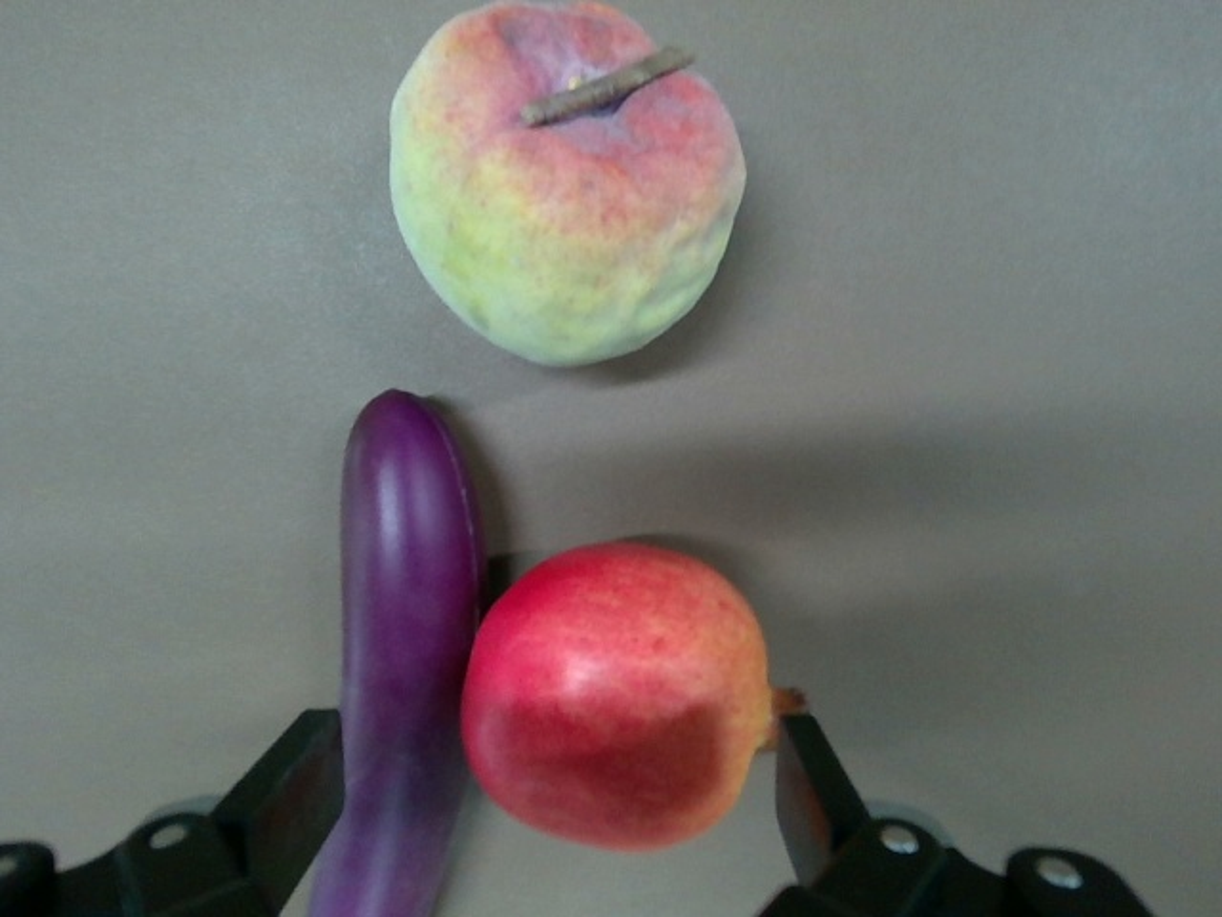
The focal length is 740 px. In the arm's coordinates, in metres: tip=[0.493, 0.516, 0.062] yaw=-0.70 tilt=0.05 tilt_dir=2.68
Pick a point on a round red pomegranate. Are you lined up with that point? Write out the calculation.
Round red pomegranate: pixel (617, 696)
Where the gripper would land: (567, 730)
Error right in the image ≈ 0.011 m
Error up in the image ≈ 0.010 m
Image right, in the arm's axes = (cos(yaw), sin(yaw)) = (cos(-0.70), sin(-0.70)) = (0.765, -0.644)
Image up, in the arm's axes = (-sin(yaw), cos(yaw)) = (0.644, 0.765)
Move = error right × image right + error up × image up = 0.011 × (0.765, -0.644) + 0.010 × (0.644, 0.765) = (0.015, 0.001) m
Target = tip + move = (0.493, 0.516) + (0.015, 0.001) = (0.508, 0.517) m
Length of the move = √(0.015² + 0.001²) = 0.015 m
Lined up (within 0.02 m)? 0.015 < 0.02, so yes
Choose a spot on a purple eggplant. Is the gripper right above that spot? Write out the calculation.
Purple eggplant: pixel (413, 543)
Where the gripper would land: (567, 730)
Error right in the image ≈ -0.041 m
Error up in the image ≈ 0.036 m
Image right, in the arm's axes = (cos(yaw), sin(yaw)) = (cos(-0.70), sin(-0.70)) = (0.765, -0.644)
Image up, in the arm's axes = (-sin(yaw), cos(yaw)) = (0.644, 0.765)
Move = error right × image right + error up × image up = -0.041 × (0.765, -0.644) + 0.036 × (0.644, 0.765) = (-0.008, 0.054) m
Target = tip + move = (0.493, 0.516) + (-0.008, 0.054) = (0.485, 0.570) m
Length of the move = √((-0.008)² + 0.054²) = 0.055 m
Lined up (within 0.02 m)? 0.055 ≥ 0.02, so no
